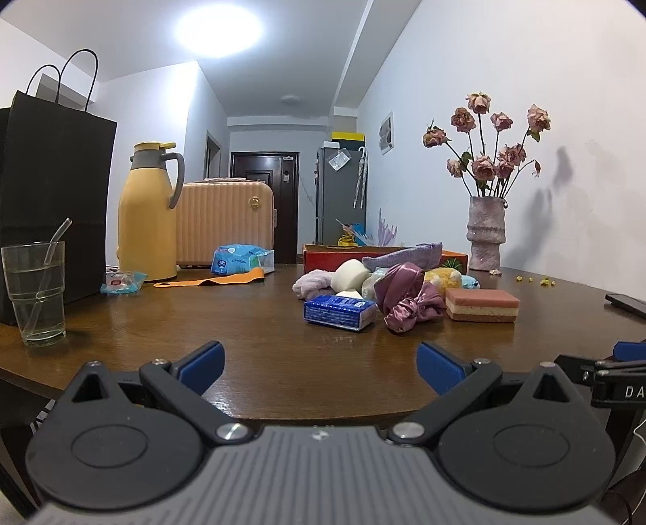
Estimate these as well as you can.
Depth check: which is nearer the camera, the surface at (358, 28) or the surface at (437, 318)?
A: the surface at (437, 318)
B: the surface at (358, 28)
A: the surface at (437, 318)
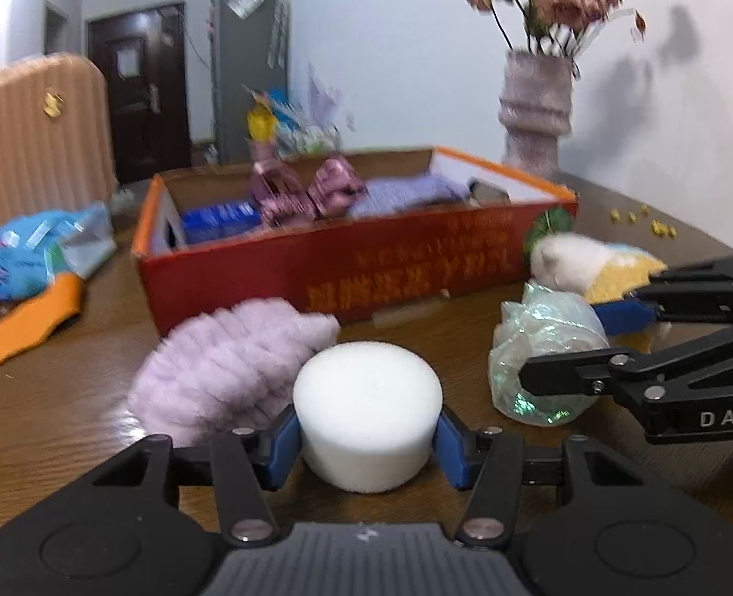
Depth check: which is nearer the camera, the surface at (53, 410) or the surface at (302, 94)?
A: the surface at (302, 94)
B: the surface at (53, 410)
B: the surface at (53, 410)
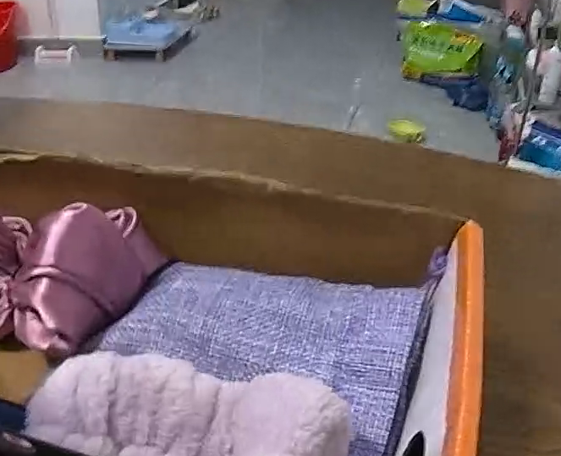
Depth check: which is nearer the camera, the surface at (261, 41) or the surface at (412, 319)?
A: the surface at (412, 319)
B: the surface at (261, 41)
A: the surface at (412, 319)
